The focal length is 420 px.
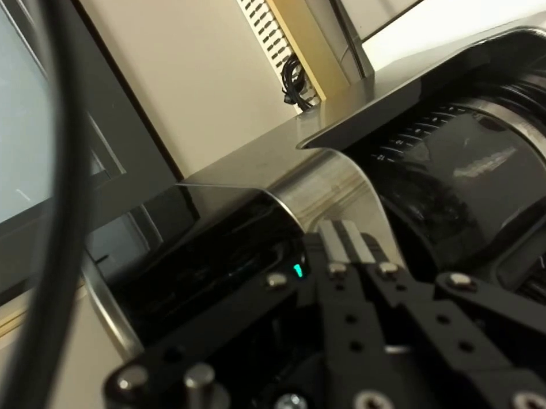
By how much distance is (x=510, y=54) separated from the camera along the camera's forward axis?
0.31 m

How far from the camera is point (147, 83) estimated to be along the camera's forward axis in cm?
54.1

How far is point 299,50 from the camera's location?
1.885ft

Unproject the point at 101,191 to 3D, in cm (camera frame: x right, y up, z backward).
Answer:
(-20.6, 1.6, -50.3)

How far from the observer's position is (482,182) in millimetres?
278

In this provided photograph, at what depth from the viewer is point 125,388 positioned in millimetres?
80

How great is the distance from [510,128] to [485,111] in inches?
0.87

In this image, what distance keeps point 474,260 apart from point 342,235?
0.452 ft

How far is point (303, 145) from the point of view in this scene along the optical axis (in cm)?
26.0

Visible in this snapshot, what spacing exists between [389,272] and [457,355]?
0.04m

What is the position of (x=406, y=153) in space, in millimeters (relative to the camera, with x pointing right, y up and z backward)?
(91, 35, -293)

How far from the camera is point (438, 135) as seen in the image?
30.2 cm

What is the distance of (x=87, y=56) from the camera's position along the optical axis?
19.74 inches

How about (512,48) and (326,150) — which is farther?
(512,48)

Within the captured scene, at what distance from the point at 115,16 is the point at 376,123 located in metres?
0.40

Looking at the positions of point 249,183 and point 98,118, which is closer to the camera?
point 249,183

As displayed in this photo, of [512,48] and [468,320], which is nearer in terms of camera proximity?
[468,320]
